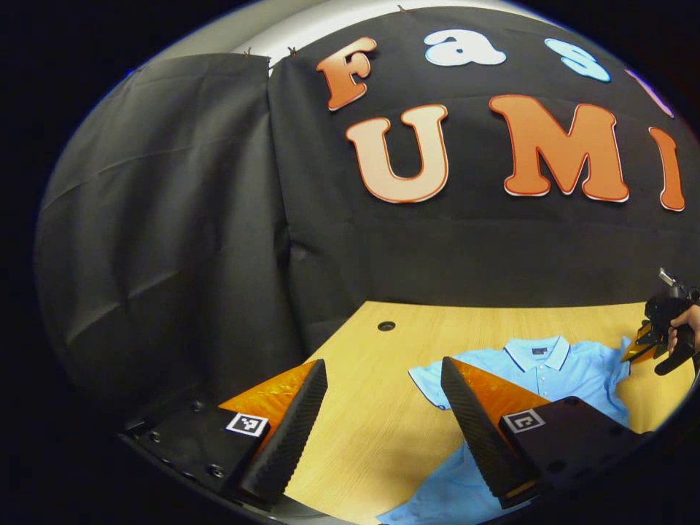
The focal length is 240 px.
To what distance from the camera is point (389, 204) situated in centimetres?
67.6

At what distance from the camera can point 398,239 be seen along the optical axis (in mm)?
700

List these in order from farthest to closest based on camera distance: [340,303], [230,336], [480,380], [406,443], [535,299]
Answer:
[340,303]
[230,336]
[535,299]
[406,443]
[480,380]

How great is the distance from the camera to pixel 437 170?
0.551 meters

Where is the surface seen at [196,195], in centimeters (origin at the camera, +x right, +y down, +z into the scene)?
(-47.4, -23.1, 57.1)

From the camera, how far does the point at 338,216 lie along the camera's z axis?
77.5 cm

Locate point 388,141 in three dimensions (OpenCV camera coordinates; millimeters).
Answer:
(100, -406, 594)

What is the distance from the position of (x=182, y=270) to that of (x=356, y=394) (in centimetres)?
59.4

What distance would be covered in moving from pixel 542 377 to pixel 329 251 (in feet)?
2.487

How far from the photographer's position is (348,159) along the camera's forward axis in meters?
0.689

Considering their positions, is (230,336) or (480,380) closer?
(480,380)

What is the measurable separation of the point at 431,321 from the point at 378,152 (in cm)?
59.3

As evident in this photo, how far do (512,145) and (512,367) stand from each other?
0.604 meters

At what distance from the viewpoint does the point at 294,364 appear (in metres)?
0.834

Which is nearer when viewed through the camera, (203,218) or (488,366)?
(488,366)

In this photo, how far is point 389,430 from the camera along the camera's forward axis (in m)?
0.310

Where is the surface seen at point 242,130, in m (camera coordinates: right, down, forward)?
(-0.402, -0.528, 0.641)

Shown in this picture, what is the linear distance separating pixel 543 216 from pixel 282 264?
84.2 centimetres

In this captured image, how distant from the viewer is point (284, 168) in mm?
751

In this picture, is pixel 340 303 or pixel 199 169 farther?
pixel 340 303

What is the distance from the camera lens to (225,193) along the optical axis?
0.645 metres

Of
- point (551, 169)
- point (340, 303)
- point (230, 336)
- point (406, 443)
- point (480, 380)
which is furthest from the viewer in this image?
point (340, 303)

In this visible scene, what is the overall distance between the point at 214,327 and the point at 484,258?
863 mm
